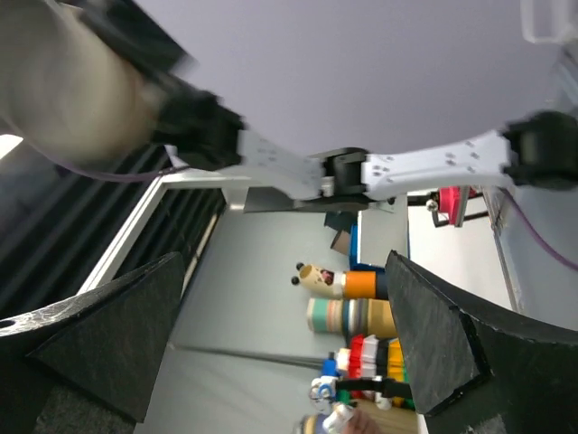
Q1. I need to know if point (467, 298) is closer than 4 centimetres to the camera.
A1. nope

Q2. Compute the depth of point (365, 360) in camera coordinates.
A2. That's 214.9 centimetres.

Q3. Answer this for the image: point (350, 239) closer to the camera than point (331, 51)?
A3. nope

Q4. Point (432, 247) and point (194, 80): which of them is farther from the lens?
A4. Point (432, 247), I'd say.

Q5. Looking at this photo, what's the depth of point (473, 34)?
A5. Roughly 61.5 centimetres from the viewpoint.

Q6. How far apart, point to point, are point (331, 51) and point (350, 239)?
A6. I'd say 253.1 centimetres.

